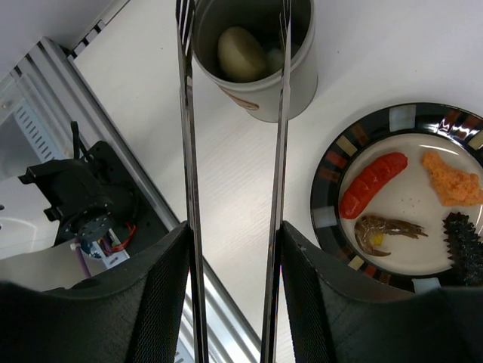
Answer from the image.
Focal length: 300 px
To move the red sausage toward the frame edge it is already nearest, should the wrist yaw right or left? Left
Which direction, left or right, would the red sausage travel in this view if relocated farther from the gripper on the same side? Right
